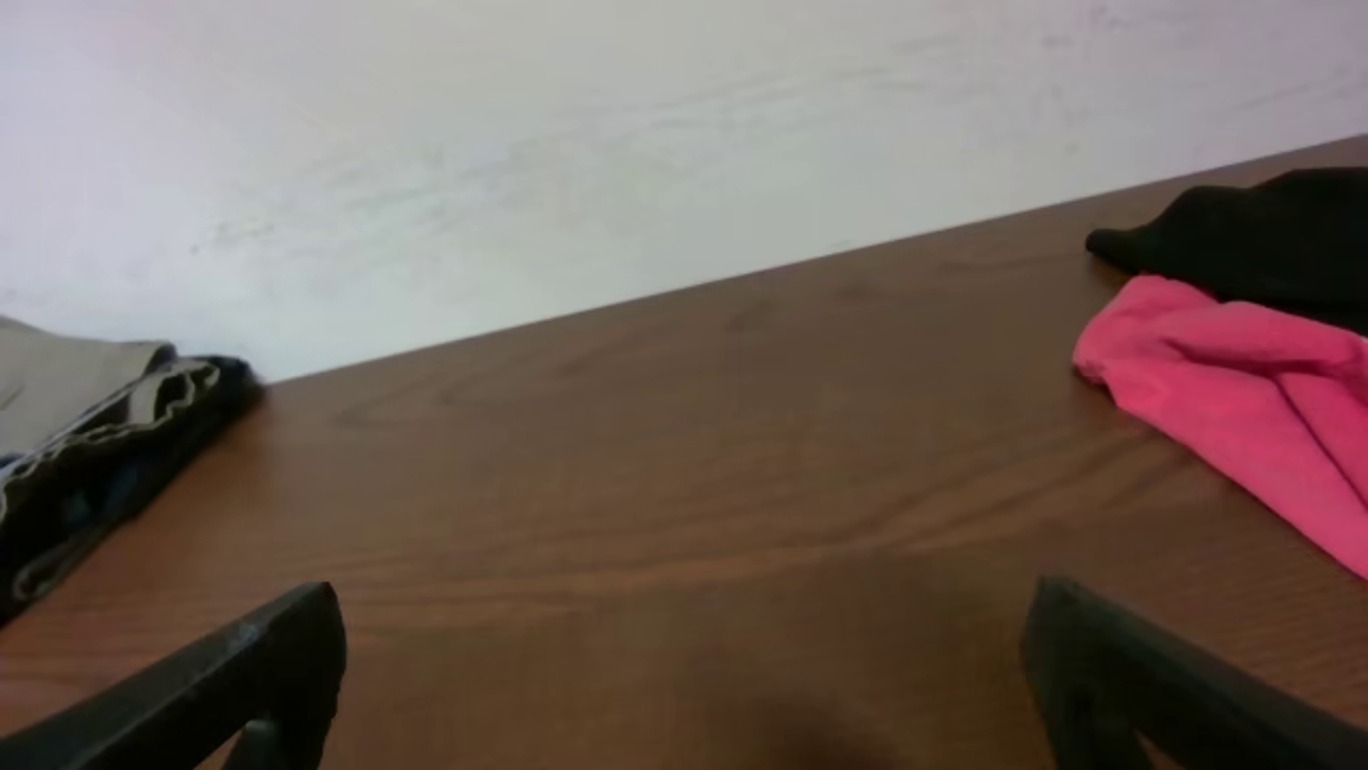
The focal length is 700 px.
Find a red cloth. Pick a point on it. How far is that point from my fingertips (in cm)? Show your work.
Where the fingertips would meet: pixel (676, 637), depth ≈ 9.5 cm
Red cloth: pixel (1232, 373), depth ≈ 33.4 cm
Forward = object depth − fingertip depth = 33.4 − 9.5 = 23.9 cm
Right of the fingertips ≈ 27.0 cm
Down from the fingertips ≈ -3.9 cm
Straight-line distance = √(forward² + right² + down²) = √(23.9² + 27.0² + (-3.9)²) = 36.3 cm
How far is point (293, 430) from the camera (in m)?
0.582
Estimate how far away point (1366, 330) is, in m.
0.333
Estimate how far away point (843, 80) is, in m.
0.521
